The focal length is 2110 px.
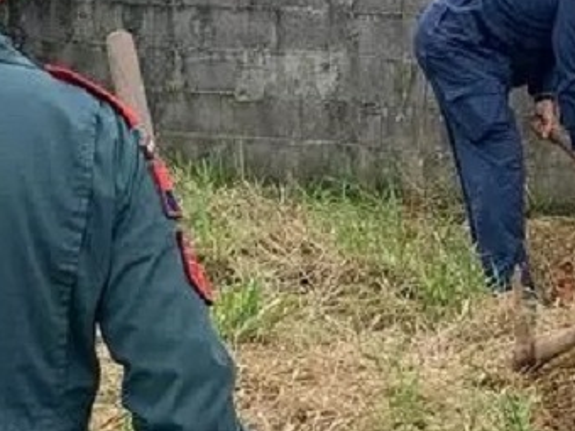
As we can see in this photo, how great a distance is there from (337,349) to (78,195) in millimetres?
3757

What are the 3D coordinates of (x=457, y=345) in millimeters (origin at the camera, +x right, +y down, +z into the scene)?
(486, 372, 6037)

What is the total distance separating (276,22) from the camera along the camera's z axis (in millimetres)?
8752

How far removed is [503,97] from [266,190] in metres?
1.64

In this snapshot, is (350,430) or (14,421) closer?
(14,421)

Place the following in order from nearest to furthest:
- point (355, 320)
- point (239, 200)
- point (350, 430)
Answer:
point (350, 430) < point (355, 320) < point (239, 200)

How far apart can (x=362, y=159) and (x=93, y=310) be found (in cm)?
628

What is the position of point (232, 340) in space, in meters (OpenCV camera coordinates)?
(-0.16, 0.37, 6.24)

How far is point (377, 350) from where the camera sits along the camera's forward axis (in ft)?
19.7

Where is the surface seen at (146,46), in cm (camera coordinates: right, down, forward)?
(-61, -73, 907)

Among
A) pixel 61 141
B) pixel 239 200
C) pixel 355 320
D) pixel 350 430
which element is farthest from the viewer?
pixel 239 200

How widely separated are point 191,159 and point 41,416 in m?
6.57

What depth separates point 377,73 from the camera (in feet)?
28.2

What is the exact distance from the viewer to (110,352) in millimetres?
2417

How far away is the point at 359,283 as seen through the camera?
696 cm

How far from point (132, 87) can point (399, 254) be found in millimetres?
1745

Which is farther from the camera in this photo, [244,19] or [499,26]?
[244,19]

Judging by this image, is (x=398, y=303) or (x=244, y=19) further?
(x=244, y=19)

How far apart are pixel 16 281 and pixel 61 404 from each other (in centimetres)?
16

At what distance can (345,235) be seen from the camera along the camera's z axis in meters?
7.48

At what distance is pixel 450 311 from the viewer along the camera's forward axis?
6523 millimetres

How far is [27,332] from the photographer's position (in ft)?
7.87

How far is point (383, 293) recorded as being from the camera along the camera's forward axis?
6.79m
